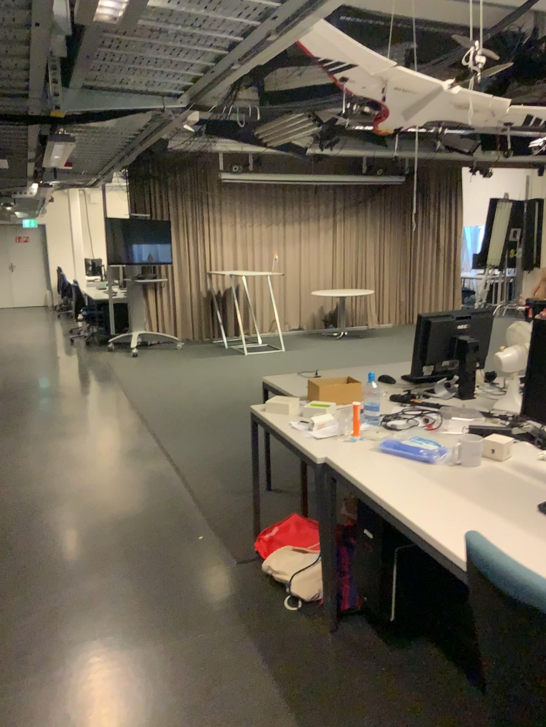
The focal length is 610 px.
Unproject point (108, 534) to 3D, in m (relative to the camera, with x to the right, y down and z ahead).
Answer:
(-0.87, 0.95, 3.24)

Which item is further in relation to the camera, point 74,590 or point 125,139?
point 125,139

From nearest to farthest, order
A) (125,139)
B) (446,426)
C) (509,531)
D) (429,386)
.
(509,531) < (446,426) < (429,386) < (125,139)

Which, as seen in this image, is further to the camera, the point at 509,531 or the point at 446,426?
the point at 446,426

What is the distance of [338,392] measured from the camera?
10.3ft

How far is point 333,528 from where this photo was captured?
233 cm

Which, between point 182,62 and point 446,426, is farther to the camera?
point 446,426

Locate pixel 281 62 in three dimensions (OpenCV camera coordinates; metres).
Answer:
(0.04, -1.07, 2.21)

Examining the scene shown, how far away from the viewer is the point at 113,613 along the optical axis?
2.55 meters

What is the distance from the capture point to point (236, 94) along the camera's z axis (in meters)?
2.48

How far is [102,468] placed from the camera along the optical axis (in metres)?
4.18

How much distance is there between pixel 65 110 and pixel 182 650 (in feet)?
7.39

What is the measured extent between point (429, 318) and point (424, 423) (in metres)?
0.70

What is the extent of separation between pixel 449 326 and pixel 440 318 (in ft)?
0.20

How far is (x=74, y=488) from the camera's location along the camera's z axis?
12.6ft

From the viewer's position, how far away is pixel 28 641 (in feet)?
7.79

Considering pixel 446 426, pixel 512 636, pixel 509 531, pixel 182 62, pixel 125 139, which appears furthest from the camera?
pixel 125 139

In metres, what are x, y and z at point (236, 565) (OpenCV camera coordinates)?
(-0.17, 1.01, 2.92)

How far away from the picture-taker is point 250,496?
346 cm

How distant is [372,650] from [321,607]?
10.7 inches

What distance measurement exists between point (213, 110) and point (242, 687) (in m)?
2.37

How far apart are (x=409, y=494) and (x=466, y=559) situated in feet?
2.55

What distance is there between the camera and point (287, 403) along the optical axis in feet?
9.77
